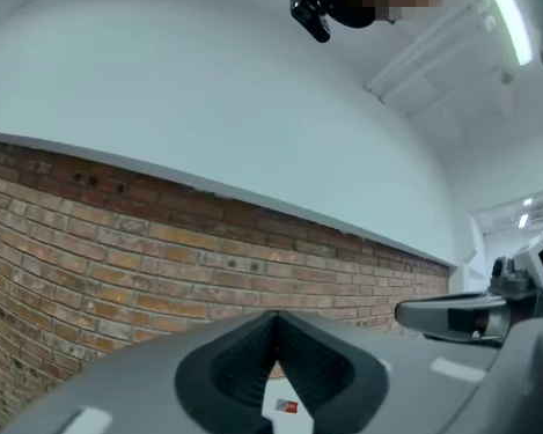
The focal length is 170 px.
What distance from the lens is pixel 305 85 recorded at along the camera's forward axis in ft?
2.733

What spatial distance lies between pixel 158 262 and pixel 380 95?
6.540ft

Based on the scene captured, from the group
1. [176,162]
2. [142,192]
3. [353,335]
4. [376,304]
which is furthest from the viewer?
[376,304]

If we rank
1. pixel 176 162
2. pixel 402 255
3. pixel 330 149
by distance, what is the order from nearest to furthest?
pixel 176 162, pixel 330 149, pixel 402 255

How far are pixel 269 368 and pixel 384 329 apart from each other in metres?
1.150

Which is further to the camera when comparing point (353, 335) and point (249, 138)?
point (249, 138)

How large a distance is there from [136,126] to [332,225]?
79.6 cm

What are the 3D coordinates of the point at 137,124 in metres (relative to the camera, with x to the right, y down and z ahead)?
(-0.408, -0.287, 0.432)

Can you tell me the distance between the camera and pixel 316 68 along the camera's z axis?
3.176 feet

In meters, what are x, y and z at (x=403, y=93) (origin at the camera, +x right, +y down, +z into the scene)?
(1.375, -1.348, 1.374)

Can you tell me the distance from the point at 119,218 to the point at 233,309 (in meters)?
0.482

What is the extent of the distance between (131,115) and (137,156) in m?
0.166

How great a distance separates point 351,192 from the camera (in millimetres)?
733

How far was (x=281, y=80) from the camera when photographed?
0.760 m

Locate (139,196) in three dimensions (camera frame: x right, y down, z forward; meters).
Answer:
(-0.441, -0.075, 0.512)

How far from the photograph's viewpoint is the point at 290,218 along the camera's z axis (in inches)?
28.59

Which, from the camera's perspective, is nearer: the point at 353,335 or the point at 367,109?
the point at 353,335

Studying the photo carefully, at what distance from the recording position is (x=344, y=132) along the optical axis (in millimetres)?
851

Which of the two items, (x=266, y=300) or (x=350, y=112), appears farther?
(x=350, y=112)

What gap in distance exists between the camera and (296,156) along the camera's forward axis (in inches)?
25.45

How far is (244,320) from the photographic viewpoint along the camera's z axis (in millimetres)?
88

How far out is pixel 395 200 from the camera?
0.907 m

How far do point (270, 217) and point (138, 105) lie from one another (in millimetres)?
614
